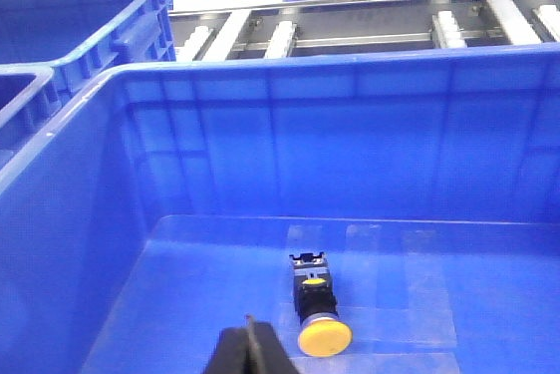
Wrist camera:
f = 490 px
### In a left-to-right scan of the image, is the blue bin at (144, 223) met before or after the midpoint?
before

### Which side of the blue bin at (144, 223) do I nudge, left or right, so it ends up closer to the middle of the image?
left

